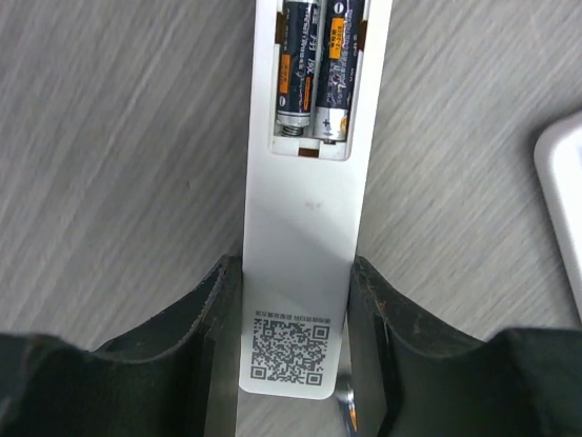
| camera-nearest of pixel (x=472, y=433) and pixel (x=188, y=18) | pixel (x=472, y=433) |
| distance camera to the remote at (x=302, y=213) | 12.3 centimeters |
| pixel (x=527, y=351) observed depth | 3.4 centimeters |
| estimated depth of pixel (x=515, y=99) | 12.9 centimeters |
| depth of pixel (x=294, y=200) | 12.2 centimeters |
| distance from the remote at (x=302, y=213) to pixel (x=218, y=223) | 4.0 centimeters |
| depth to pixel (x=309, y=101) | 11.6 centimeters |
